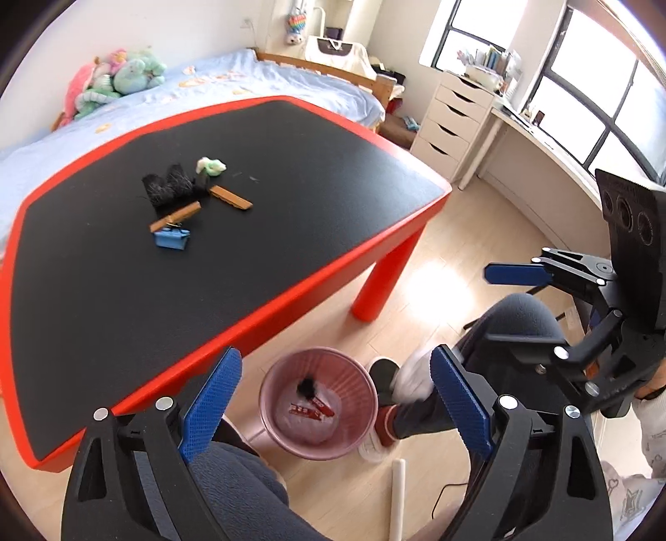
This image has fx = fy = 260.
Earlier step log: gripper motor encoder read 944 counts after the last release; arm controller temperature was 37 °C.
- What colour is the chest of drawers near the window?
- The chest of drawers is white.
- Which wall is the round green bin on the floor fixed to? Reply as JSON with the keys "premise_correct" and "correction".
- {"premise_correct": false, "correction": "The round bin on the floor is pink, not green, and it is not fixed to a wall."}
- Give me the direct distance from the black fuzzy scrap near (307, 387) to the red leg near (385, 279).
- 32.0 cm
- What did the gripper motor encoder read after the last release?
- The gripper motor encoder read 944 counts.
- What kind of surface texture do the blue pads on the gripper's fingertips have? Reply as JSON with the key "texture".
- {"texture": "small raised bumps or dots"}
